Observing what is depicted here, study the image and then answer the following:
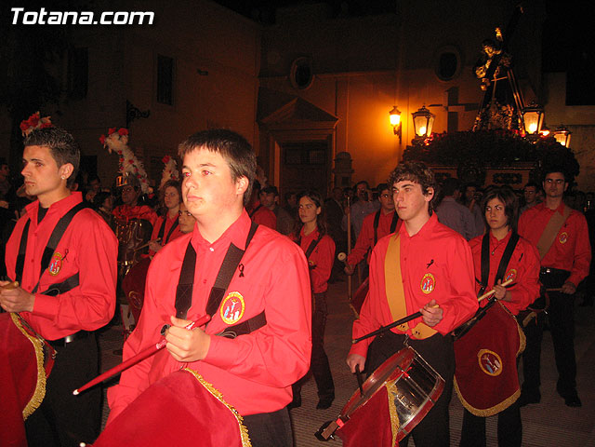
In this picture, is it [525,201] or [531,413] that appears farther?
[525,201]

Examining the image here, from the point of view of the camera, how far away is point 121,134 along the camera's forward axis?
8508 mm

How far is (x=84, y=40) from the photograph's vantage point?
1931cm

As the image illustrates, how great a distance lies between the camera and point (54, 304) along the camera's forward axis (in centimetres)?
294

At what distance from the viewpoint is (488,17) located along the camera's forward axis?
20281 millimetres

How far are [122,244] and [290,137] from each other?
55.1 ft

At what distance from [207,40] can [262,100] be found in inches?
148

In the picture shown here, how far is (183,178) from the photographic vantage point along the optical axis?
2.33 m

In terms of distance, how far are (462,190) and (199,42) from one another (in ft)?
45.8

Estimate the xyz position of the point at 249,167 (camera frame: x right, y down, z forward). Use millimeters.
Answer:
(-225, -264, 2396)

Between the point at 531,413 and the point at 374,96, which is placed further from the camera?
the point at 374,96

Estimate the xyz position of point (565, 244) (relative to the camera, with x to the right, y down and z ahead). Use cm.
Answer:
(315, 25, 599)

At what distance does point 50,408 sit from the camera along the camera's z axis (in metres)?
3.13

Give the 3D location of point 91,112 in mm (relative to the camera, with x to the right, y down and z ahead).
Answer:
(-7767, -4190, 19234)

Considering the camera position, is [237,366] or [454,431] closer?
[237,366]

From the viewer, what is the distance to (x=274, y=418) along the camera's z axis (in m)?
2.23

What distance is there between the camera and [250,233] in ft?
7.79

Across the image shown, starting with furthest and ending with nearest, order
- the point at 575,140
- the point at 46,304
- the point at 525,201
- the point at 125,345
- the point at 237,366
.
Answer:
the point at 575,140, the point at 525,201, the point at 46,304, the point at 125,345, the point at 237,366

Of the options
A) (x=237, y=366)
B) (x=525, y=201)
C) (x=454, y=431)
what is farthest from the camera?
(x=525, y=201)

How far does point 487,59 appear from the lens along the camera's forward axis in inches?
589

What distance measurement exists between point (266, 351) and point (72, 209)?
6.27 ft

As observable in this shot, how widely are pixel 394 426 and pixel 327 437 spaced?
40 cm

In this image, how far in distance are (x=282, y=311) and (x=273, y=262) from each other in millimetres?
220
